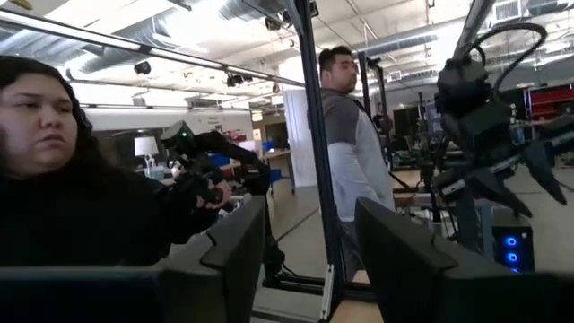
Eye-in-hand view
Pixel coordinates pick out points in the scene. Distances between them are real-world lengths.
How far is it from point column 505, row 14 over to point column 26, row 273?
about 5.62 metres
How far is it from point column 165, row 14 over to point column 482, row 114?
about 3.16 metres
How far is it from point column 406, row 61 over to point column 282, row 168?
about 3.05 metres
From where this photo was taken, how far away is point column 165, row 14?
about 2.85 metres
How much distance separates the camera from point column 282, row 168?
about 6.01 metres
How far away does point column 482, row 114 sit from the point where this was shot?
about 0.39 metres
Ranking point column 406, row 61 and point column 505, row 14 by distance from the camera, which comes out farther?
point column 406, row 61
